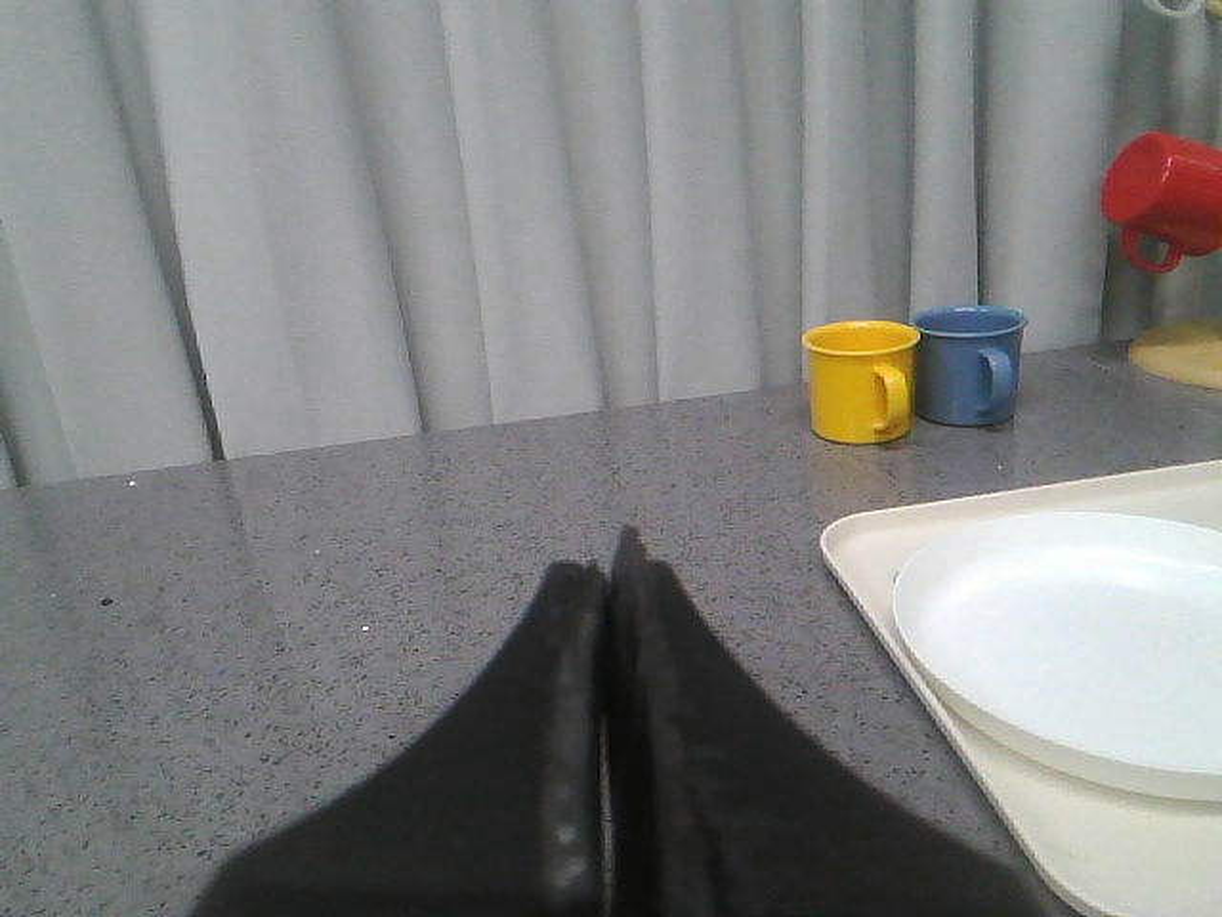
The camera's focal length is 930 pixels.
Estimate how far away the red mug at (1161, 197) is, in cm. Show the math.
True span: about 10.2 cm
Edges: (1161, 132), (1161, 272)
Span in the image = 272 - 132 = 140 px
Depth = focal length * true span / span in the image = 930 * 10.2 / 140 = 67.8 cm
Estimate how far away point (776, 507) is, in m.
0.570
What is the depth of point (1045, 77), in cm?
72.4
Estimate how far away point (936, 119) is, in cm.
72.5
